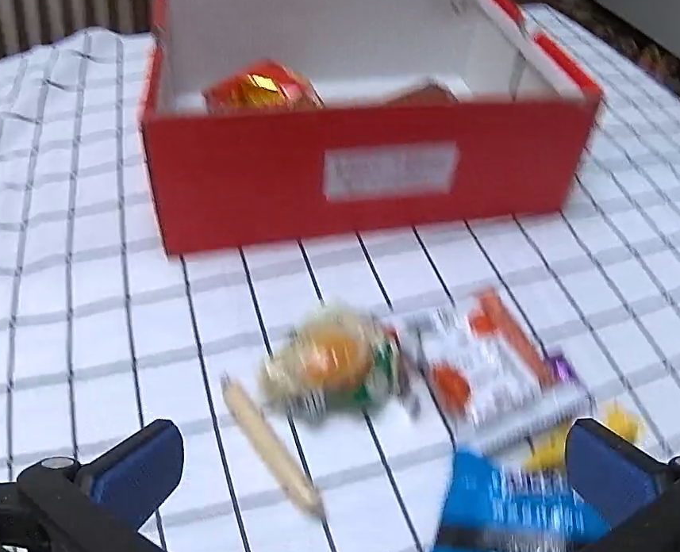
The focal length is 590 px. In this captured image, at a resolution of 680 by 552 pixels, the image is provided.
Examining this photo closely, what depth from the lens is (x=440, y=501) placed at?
269 millimetres

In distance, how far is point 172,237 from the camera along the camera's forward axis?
35.4 cm

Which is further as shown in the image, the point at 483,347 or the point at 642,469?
the point at 483,347

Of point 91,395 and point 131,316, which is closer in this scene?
point 91,395

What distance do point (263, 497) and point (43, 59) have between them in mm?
498

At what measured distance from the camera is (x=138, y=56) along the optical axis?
1.814 ft

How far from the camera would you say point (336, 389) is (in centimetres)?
28.5

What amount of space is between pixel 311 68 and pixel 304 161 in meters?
0.214

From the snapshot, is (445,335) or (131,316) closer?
(445,335)

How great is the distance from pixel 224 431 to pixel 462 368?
12.4cm

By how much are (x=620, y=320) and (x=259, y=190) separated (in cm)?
24.0

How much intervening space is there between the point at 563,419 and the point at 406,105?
7.33 inches

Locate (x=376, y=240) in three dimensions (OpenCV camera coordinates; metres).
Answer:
(0.024, -0.023, 0.387)

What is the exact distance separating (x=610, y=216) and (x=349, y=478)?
11.25 inches

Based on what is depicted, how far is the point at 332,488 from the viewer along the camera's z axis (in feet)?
0.896

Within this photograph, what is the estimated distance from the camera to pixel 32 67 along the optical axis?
1.712 feet

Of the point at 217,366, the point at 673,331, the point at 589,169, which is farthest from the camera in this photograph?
the point at 589,169

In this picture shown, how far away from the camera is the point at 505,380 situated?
0.927 ft

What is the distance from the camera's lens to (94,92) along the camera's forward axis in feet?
1.657

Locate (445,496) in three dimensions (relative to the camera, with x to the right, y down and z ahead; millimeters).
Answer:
(48, 103, 260)

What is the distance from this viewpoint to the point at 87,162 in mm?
433

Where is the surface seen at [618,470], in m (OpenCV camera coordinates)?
(0.054, 0.038, 0.103)

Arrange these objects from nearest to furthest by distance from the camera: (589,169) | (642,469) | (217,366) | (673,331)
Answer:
(642,469)
(217,366)
(673,331)
(589,169)
